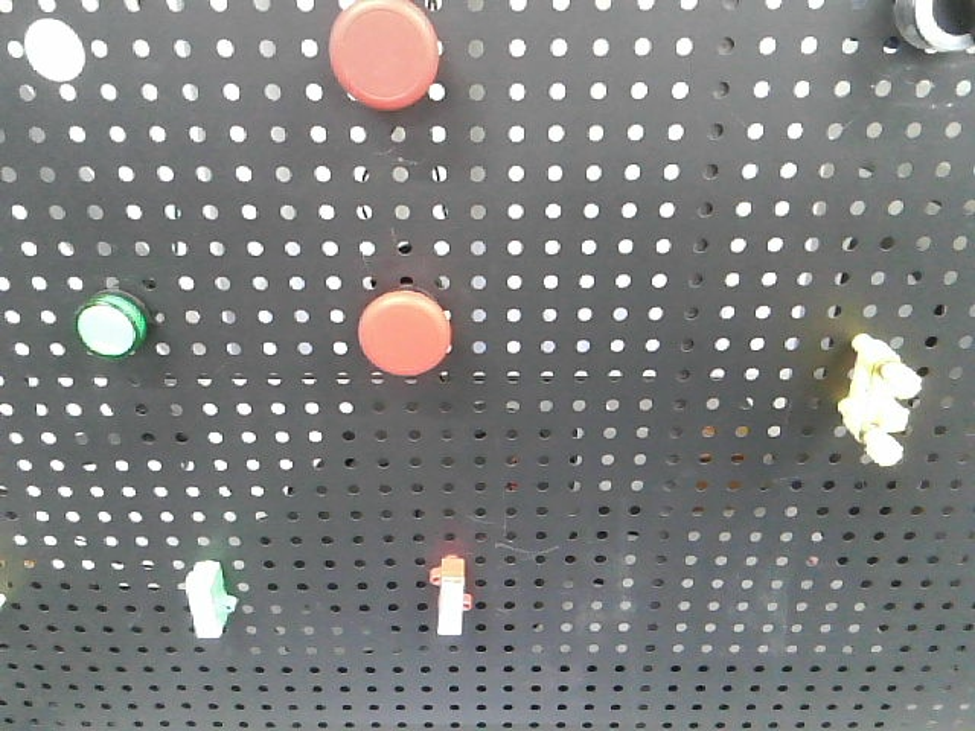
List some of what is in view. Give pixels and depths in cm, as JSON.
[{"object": "green round push button", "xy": [111, 325], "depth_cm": 32.1}, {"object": "black perforated pegboard panel", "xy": [389, 364], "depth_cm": 31.9}]
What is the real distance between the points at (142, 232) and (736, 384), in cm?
27.3
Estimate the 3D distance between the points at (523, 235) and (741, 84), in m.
0.103
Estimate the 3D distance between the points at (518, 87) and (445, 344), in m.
0.107
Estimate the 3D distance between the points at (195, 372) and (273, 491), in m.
0.071
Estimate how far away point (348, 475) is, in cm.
37.0
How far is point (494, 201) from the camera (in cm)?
31.1
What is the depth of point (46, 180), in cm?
30.5
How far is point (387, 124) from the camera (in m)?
0.297
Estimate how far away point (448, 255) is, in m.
0.322
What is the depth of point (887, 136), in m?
0.302
